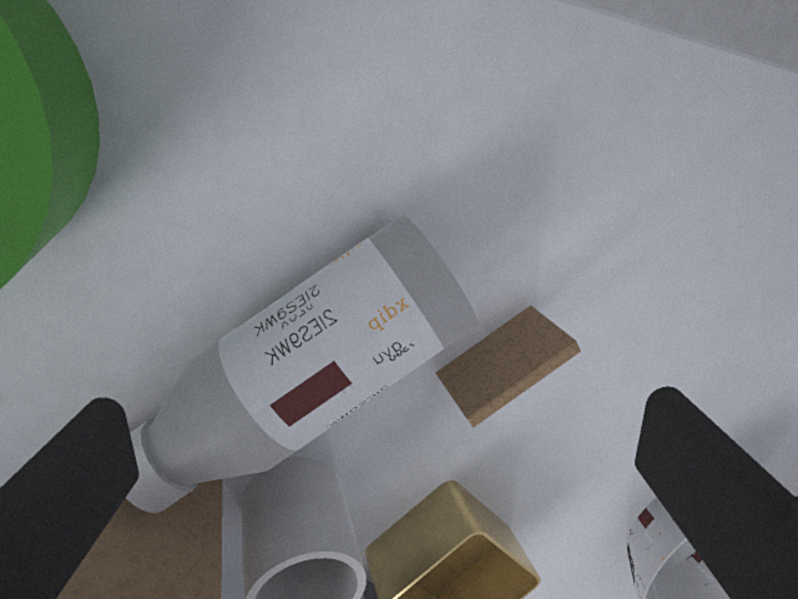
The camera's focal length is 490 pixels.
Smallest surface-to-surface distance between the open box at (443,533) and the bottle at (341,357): 10.1 centimeters
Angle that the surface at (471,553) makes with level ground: 0 degrees
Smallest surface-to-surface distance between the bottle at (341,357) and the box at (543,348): 3.4 centimeters
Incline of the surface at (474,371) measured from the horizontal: 90 degrees
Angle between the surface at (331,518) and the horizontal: 90 degrees
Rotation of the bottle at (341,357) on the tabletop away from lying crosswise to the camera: 30 degrees
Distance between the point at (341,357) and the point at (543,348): 9.5 centimeters
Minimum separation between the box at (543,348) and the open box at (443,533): 6.7 centimeters
